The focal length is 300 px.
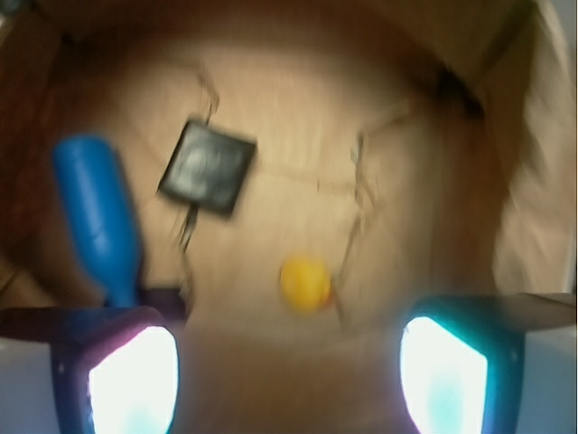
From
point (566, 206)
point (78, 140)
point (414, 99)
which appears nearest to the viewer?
point (566, 206)

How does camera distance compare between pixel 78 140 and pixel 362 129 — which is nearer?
pixel 78 140

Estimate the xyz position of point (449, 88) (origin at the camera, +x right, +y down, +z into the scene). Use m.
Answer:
(0.117, -0.090, 0.193)

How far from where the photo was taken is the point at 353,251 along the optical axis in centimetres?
20.6

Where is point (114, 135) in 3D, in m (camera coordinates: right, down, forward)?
(-0.110, -0.059, 0.199)

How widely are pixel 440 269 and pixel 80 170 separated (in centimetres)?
23.5

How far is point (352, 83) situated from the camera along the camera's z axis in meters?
0.207

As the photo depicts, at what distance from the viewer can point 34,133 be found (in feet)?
0.584

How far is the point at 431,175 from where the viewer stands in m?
0.207

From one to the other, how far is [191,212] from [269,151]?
6.9 centimetres

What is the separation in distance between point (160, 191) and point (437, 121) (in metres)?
0.193

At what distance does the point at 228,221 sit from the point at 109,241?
0.246ft

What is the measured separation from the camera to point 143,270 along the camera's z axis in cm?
20.1

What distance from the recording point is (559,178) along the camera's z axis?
0.298 ft

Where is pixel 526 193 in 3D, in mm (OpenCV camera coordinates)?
(86, -9, 96)

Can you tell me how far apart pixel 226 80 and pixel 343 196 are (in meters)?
0.115

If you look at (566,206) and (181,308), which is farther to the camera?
(181,308)

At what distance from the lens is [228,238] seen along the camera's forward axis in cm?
20.7

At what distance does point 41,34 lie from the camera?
0.158 metres

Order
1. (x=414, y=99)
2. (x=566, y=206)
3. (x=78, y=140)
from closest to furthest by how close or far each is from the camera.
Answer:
(x=566, y=206)
(x=78, y=140)
(x=414, y=99)

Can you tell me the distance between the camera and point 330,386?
0.670ft

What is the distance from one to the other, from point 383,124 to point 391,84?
0.095 feet
